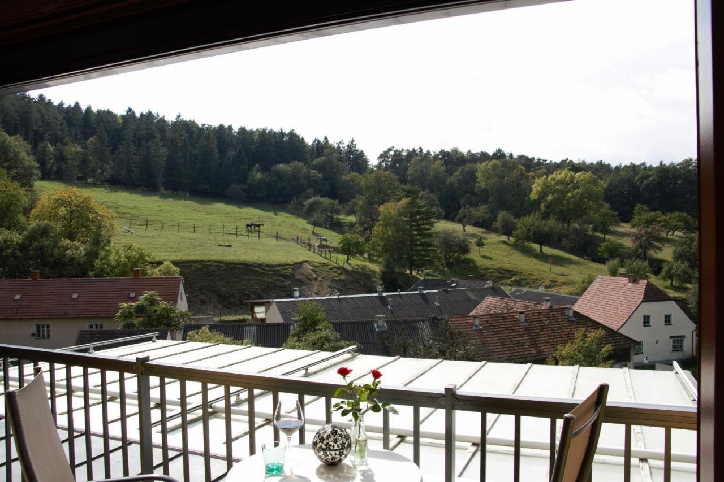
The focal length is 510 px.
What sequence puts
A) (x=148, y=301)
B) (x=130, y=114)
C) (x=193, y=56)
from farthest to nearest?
1. (x=130, y=114)
2. (x=148, y=301)
3. (x=193, y=56)

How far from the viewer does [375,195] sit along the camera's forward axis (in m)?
34.8

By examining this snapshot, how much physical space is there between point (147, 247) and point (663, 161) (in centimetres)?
2505

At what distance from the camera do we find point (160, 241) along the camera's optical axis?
2988 cm

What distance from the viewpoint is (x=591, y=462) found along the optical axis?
3.87ft

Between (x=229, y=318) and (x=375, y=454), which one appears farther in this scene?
(x=229, y=318)

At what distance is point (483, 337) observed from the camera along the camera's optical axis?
61.2 feet

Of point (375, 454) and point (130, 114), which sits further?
point (130, 114)

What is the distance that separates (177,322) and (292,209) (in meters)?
17.5

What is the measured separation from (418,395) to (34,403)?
1011mm

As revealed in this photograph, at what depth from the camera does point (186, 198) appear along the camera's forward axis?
37000 millimetres

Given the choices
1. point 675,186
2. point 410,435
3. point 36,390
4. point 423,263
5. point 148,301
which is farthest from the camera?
point 423,263

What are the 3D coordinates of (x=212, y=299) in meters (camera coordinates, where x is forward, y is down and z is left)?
(27.53, 3.15, 7.98)

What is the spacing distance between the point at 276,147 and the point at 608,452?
125 ft

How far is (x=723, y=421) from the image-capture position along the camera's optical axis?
91 cm

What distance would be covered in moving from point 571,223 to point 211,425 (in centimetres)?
2518

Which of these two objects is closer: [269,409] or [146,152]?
[269,409]

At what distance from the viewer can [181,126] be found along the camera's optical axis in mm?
38438

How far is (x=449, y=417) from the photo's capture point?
53.1 inches

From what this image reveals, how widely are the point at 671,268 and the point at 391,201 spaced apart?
56.6 ft

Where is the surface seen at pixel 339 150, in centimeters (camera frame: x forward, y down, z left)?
(3903, -691, 170)

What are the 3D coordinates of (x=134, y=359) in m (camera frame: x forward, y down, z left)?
(1.82, 0.42, 0.81)

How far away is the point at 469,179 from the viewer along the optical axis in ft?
103
